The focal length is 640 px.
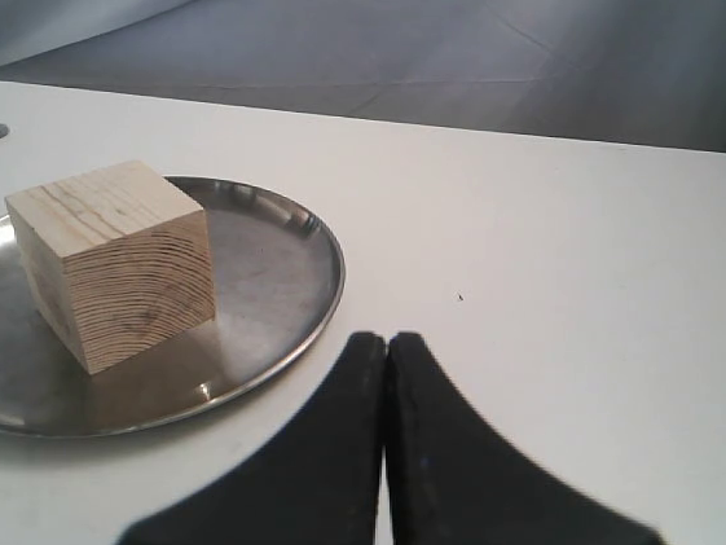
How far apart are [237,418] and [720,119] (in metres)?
0.74

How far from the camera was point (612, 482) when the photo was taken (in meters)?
0.29

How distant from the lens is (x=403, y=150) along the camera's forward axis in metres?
0.56

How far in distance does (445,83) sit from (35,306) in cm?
57.2

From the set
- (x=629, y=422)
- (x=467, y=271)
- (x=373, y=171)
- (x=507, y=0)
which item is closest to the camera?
(x=629, y=422)

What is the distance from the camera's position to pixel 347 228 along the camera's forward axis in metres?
0.44

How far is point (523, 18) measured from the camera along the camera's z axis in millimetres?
730

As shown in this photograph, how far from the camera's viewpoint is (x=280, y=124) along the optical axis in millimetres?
584

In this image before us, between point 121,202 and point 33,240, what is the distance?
0.04 meters

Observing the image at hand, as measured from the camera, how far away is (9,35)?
742mm

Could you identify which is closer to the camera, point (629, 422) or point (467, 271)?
point (629, 422)

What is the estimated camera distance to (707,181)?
540mm

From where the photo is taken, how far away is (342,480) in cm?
6.8

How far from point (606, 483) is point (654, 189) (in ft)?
1.03

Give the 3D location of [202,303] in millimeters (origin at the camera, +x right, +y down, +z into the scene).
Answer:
(-84, 16, 339)

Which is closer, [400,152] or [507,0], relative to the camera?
[400,152]

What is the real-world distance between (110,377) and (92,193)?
0.09 meters

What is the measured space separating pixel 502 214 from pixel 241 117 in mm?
270

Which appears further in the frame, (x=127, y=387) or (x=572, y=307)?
(x=572, y=307)

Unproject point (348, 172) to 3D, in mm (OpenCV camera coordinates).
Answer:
(-12, -81, 515)

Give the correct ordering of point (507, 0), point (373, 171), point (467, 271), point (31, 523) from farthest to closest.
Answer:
point (507, 0) > point (373, 171) > point (467, 271) > point (31, 523)

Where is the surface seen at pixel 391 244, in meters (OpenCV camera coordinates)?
(0.019, -0.019, 0.430)

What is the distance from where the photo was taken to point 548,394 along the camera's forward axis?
1.070ft
